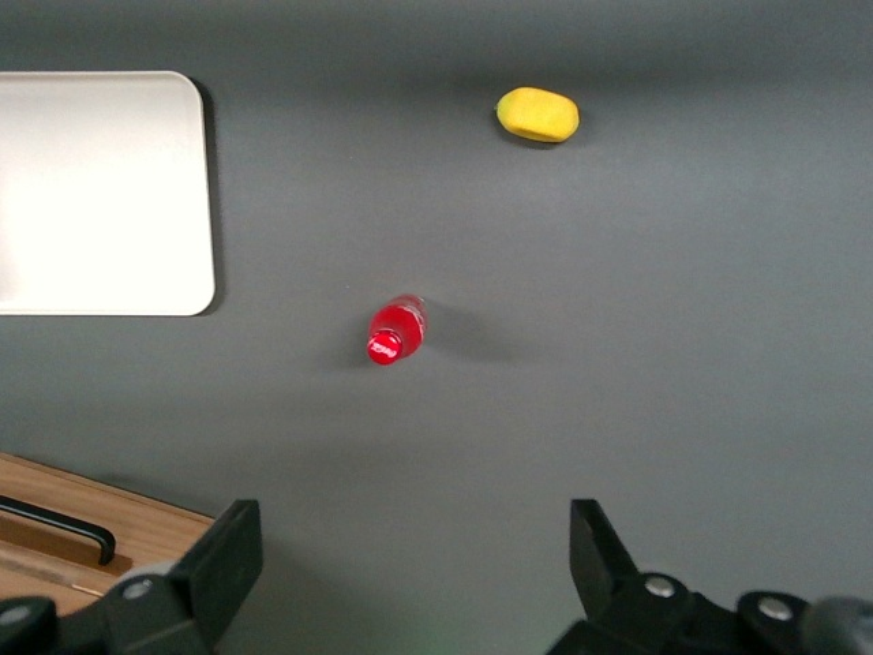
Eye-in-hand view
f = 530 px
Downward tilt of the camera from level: 80 deg
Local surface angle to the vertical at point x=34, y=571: 78 deg
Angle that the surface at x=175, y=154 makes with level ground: 0 deg
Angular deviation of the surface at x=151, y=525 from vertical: 11 deg
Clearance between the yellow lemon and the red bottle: 19.7 cm
